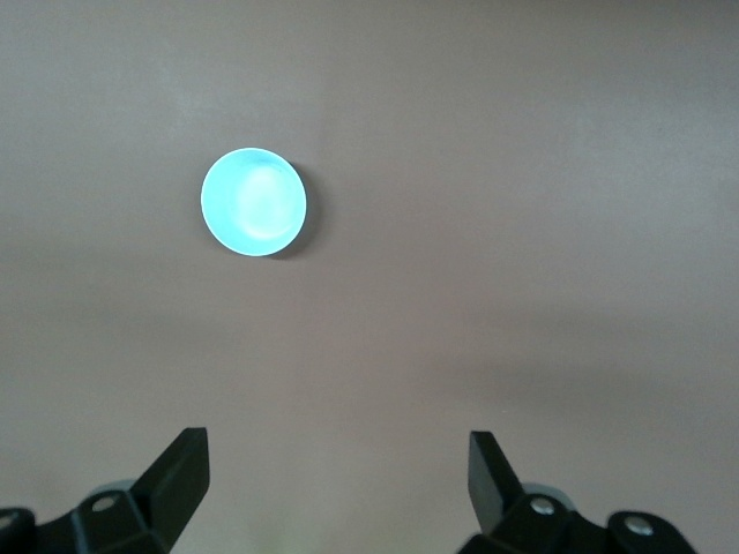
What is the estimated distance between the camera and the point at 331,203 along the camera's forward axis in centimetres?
53.5

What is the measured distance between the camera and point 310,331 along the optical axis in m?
0.567

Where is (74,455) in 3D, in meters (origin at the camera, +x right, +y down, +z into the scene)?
(-0.416, 0.247, 0.618)

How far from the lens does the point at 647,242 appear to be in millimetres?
525

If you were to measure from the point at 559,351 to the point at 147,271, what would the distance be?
52.7 cm

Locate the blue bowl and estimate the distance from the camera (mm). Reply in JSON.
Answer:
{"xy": [255, 200], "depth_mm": 534}

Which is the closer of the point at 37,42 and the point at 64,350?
the point at 37,42

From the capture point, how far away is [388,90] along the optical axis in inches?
19.99

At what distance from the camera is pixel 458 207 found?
52.8 cm

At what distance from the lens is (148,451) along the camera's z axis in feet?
2.005

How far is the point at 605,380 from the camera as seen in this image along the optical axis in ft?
1.829

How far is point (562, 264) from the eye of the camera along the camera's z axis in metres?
0.534

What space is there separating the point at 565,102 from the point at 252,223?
0.388m

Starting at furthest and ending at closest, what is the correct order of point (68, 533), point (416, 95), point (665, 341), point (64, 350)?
point (64, 350), point (665, 341), point (416, 95), point (68, 533)

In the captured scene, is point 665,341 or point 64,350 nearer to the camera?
point 665,341

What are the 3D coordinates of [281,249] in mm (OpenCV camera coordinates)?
(-112, -35, 548)

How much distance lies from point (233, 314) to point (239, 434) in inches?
6.59

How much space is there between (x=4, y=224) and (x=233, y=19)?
15.21 inches
